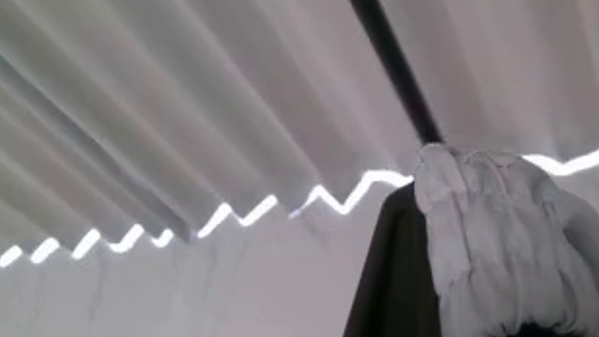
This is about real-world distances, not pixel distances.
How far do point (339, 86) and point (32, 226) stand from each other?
4.192ft

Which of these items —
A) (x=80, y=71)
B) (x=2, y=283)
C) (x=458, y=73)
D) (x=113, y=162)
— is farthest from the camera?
(x=2, y=283)

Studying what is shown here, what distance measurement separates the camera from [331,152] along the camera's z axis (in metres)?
1.610

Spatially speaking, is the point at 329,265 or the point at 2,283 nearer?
the point at 329,265

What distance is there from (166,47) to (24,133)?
22.69 inches

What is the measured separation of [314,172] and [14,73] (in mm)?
747

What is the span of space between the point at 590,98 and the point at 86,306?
1.596 metres

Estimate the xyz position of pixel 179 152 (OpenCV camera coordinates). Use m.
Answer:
(-0.304, -0.037, 1.714)

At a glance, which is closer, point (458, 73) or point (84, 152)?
point (458, 73)

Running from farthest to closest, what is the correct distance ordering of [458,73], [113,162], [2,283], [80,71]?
[2,283], [113,162], [80,71], [458,73]

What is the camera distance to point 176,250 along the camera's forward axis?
199.1 cm

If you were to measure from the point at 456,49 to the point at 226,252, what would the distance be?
93.3 cm

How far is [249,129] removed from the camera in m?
1.598

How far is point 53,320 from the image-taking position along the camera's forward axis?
2.076 m

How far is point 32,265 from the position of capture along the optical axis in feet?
7.629

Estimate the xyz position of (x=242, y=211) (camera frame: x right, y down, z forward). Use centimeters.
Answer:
(-15.8, 12.8, 187.4)

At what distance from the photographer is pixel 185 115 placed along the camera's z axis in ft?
5.246

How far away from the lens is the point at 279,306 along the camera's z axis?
164.8 centimetres

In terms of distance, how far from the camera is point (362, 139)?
154.8cm

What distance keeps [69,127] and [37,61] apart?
21.2 cm

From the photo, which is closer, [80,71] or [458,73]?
[458,73]

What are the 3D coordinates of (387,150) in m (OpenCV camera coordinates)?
(0.225, -0.042, 1.557)

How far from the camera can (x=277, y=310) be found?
1639mm
